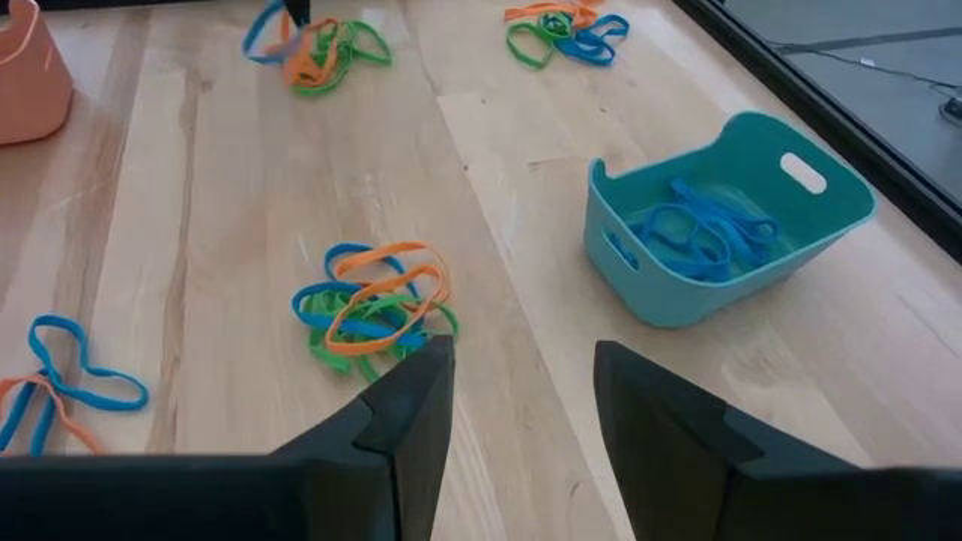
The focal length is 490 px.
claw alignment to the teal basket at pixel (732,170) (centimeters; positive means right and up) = 16.3, 0.4
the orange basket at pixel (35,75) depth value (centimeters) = 32.9
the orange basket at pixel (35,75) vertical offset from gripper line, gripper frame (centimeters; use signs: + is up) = 6.6
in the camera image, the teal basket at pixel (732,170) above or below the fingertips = above
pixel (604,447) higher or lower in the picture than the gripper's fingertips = lower
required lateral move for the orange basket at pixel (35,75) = left
